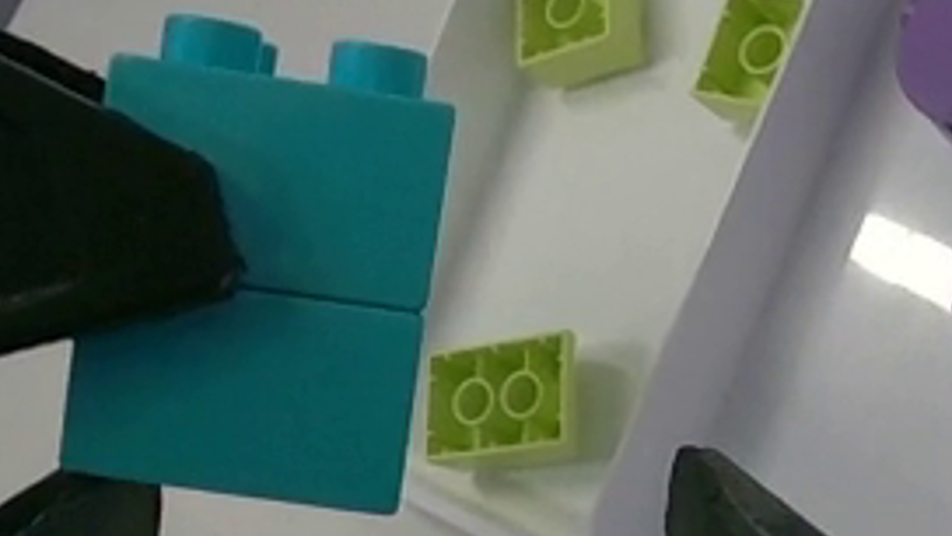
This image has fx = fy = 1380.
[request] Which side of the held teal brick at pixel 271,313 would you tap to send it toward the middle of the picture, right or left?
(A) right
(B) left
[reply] B
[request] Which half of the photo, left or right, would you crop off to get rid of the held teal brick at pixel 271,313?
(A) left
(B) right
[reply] A
